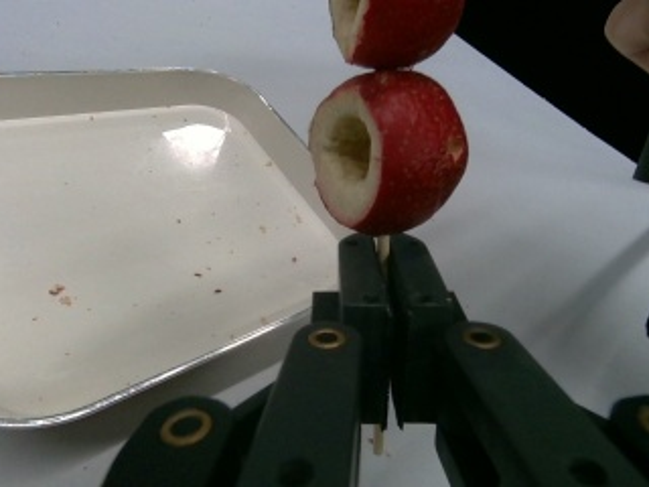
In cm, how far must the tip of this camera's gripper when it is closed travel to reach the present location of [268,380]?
6.0

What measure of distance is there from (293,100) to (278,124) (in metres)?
0.063

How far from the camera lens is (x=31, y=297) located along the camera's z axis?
14.0cm

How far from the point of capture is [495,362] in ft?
0.208

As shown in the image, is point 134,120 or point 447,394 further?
point 134,120

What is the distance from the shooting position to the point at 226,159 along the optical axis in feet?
0.698

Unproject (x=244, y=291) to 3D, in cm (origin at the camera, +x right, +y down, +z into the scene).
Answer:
(-3.0, 1.8, 16.6)

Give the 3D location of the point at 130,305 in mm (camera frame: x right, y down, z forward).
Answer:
(-64, 21, 148)

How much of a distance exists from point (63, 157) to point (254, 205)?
0.080 metres

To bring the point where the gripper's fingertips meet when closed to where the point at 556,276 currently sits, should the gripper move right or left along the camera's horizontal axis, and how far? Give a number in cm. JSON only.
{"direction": "right", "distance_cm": 11.5}

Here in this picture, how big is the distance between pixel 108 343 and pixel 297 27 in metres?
0.302

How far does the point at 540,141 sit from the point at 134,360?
0.341 m

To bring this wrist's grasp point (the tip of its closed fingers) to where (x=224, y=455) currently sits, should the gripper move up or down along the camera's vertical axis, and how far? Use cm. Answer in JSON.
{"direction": "down", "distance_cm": 1.8}

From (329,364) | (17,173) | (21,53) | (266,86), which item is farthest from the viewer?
(266,86)

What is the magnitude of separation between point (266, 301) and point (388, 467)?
70mm

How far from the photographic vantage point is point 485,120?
0.347 meters

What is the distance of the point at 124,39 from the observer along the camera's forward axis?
10.32 inches

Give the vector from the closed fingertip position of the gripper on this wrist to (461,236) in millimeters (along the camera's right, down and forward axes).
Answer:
(62, -11, 121)

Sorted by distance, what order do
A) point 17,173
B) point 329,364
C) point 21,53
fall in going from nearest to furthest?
point 329,364 < point 17,173 < point 21,53

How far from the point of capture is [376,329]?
0.077 m

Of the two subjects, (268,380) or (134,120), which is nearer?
(268,380)

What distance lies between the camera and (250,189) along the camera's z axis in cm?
20.4

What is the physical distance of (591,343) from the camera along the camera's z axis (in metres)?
0.208

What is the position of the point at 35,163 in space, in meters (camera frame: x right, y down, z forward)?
(-0.115, -0.032, 0.176)

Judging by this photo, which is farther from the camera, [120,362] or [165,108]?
[165,108]

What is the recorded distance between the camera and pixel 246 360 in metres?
0.150

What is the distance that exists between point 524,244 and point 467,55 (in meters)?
0.276
